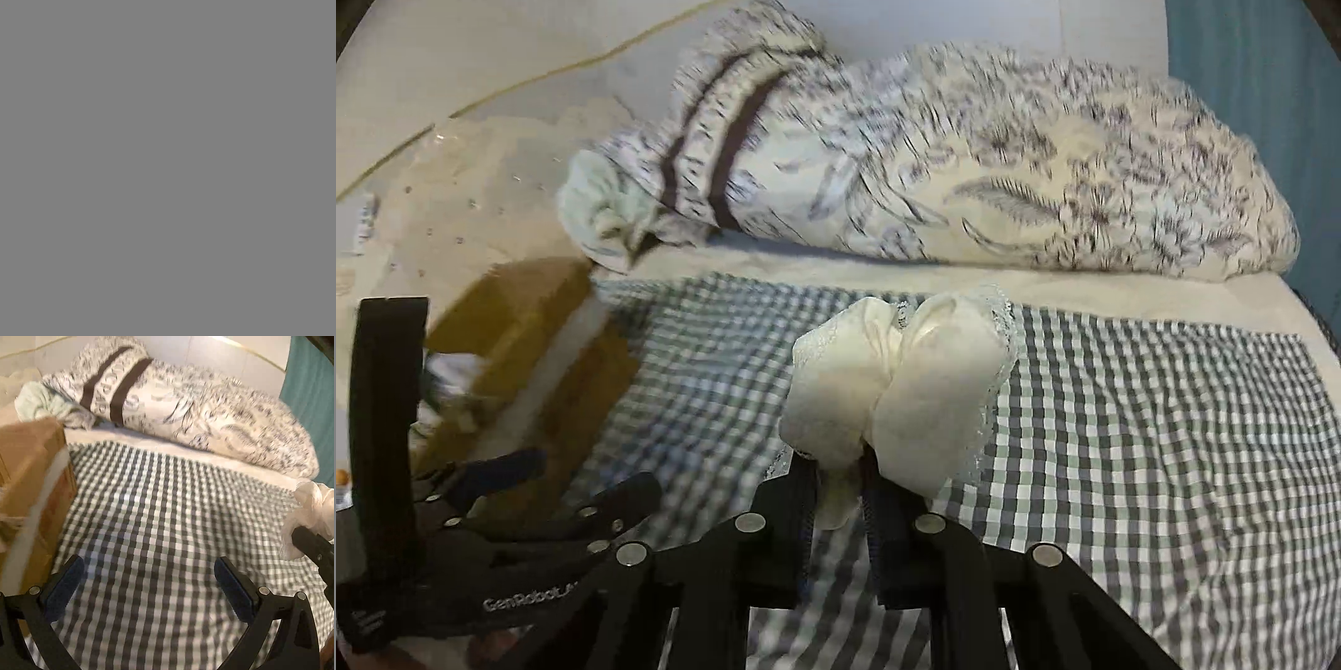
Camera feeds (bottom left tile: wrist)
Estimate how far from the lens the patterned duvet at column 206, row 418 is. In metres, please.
0.371 m.
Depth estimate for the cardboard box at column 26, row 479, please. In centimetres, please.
Roughly 9.7 cm from the viewpoint.
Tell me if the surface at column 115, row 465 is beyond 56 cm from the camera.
no
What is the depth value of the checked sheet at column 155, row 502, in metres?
The depth is 0.279 m.
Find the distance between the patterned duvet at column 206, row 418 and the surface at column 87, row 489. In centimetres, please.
About 34.3 cm.
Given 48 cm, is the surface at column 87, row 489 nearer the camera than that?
yes
